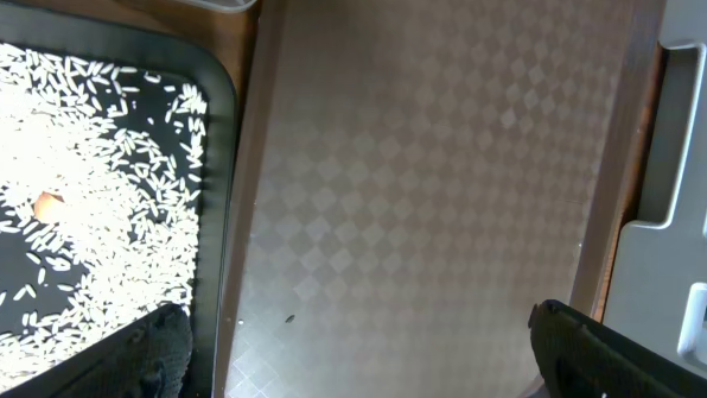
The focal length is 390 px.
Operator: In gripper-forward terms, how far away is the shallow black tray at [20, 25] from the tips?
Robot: 0.081 m
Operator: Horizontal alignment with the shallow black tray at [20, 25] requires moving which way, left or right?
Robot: left
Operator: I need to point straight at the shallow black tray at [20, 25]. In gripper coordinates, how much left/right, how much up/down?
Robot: left 0.123 m, then up 0.063 m
